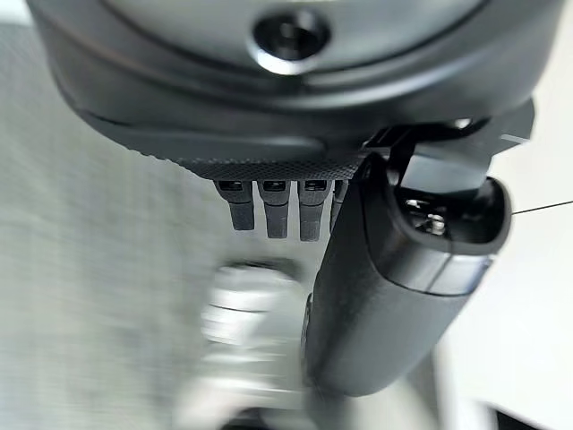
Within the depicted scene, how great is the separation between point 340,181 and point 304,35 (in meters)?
0.077

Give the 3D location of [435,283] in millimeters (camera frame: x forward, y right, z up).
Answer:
(62, 31, -13)

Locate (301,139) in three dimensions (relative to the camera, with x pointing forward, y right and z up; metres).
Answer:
(0.064, 0.001, 0.020)

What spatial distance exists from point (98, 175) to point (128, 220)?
107 millimetres

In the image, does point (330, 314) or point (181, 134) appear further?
point (330, 314)

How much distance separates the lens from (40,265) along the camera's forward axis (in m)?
0.523

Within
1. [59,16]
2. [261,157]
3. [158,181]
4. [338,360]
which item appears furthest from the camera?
[158,181]

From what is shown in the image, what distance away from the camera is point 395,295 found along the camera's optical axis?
0.220ft

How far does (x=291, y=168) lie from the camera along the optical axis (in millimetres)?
82

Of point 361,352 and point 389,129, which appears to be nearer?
point 389,129

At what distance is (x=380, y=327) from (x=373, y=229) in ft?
0.100

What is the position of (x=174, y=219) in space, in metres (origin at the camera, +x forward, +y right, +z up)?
(0.586, -0.268, 0.014)

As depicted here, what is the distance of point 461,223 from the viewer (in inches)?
2.42

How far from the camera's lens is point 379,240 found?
64mm

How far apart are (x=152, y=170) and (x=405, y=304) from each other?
0.626 m

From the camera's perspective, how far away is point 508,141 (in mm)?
61

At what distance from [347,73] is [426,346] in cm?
7.4

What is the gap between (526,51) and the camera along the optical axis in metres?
0.047

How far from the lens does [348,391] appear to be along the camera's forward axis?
104 mm

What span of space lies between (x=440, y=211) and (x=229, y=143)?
0.174 feet

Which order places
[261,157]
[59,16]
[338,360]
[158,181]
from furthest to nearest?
[158,181], [338,360], [261,157], [59,16]

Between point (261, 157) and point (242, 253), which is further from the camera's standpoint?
point (242, 253)

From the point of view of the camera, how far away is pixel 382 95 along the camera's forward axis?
0.052m
